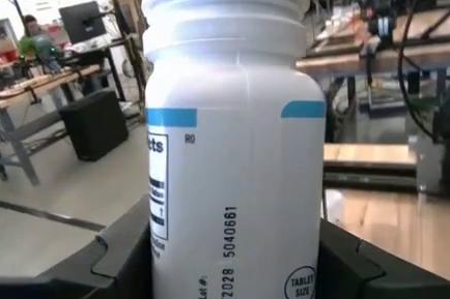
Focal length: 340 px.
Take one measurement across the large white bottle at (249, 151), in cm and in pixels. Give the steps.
Physical size ≈ 3.8 cm
Opposite edges: (148, 155), (323, 149)
Apparent size = √((323 - 148)² + (155 - 149)²) = 175 px
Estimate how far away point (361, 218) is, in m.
0.54
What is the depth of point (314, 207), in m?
0.07
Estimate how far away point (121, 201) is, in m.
2.52
